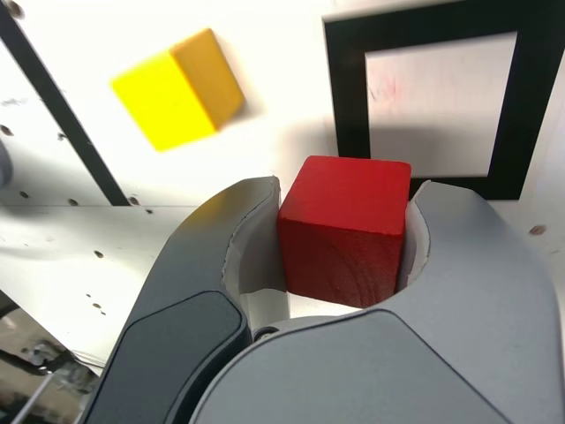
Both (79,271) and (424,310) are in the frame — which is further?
(79,271)

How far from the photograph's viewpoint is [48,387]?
3.19m

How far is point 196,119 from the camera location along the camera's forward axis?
159 mm

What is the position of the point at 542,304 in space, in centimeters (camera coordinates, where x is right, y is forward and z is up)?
(4.7, 6.2, -1.7)

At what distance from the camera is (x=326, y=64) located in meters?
0.17

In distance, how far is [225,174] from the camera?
23.0cm

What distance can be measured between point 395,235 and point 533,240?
0.16 metres

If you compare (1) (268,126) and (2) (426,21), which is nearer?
(2) (426,21)

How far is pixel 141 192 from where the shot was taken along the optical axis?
0.859ft

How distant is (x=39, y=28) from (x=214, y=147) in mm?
116

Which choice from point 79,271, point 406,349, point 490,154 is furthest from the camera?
point 79,271

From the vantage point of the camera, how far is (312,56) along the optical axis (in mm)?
167

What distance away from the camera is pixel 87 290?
39.6 centimetres

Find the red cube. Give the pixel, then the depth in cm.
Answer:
(347,226), 10.1 cm

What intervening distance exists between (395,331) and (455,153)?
15.2 centimetres

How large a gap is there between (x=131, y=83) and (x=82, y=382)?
3.65m

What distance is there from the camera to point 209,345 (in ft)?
0.21

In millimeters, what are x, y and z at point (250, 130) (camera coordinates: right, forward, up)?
(-17, 203, 48)
